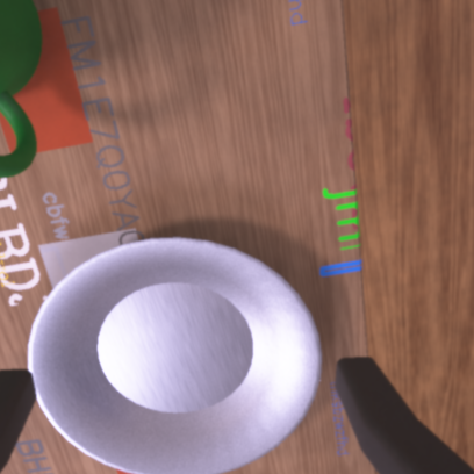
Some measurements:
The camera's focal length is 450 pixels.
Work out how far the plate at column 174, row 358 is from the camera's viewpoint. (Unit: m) 0.310
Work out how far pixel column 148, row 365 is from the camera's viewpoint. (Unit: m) 0.312
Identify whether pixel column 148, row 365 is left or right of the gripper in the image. left
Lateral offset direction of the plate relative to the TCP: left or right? left
